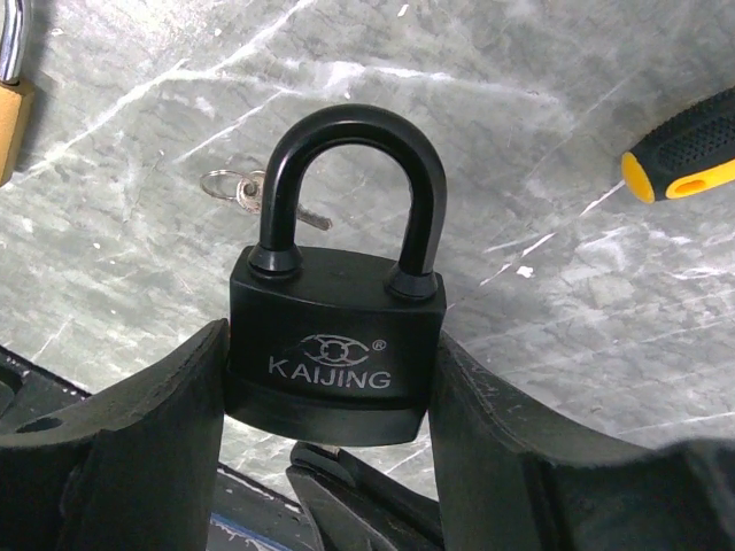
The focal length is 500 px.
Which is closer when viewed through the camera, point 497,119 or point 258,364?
point 258,364

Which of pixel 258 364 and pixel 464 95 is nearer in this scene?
pixel 258 364

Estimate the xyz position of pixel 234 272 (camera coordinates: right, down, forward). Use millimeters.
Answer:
(-33, -1, 121)

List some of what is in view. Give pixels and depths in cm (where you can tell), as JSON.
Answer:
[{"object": "ring", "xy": [204, 186]}, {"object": "black KAIJING padlock", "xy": [337, 333], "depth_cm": 11.9}]

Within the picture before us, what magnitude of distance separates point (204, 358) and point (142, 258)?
15.6 centimetres

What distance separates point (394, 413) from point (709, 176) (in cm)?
13.4

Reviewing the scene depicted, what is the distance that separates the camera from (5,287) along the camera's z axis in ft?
0.87

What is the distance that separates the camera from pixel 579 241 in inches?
8.71

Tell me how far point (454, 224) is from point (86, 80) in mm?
162

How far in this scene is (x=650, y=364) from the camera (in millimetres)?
264

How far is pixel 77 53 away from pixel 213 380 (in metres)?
0.15

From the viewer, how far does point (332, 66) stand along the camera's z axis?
0.18 m

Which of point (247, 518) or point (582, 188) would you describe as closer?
point (582, 188)

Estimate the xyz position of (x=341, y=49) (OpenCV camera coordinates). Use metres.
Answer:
(-0.009, -0.082, 0.180)

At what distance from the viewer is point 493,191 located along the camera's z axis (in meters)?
0.21

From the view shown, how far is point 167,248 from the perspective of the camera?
23.9cm

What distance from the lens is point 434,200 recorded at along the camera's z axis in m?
0.12

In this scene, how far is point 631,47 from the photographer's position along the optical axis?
0.17m
